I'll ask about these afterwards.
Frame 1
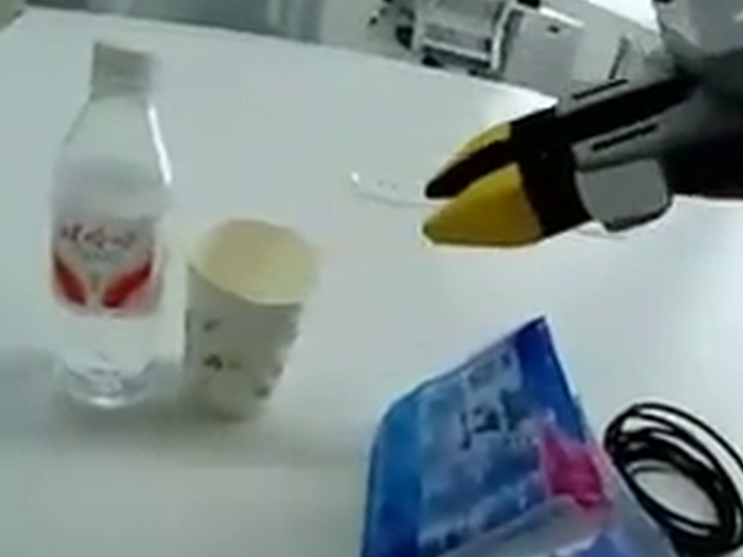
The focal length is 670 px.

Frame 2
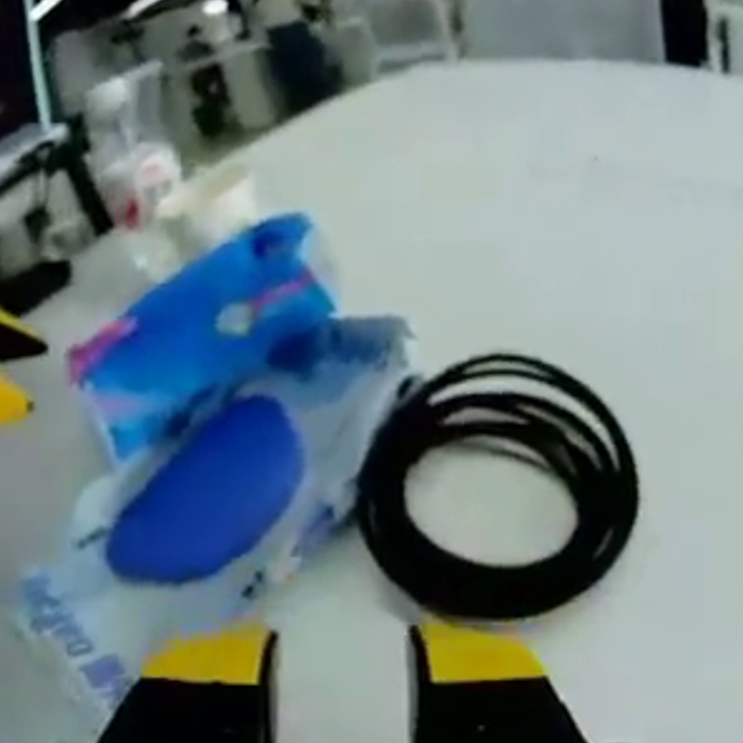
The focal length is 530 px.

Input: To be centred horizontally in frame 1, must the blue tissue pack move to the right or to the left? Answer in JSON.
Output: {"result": "left"}
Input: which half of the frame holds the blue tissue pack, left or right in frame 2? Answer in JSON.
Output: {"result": "left"}
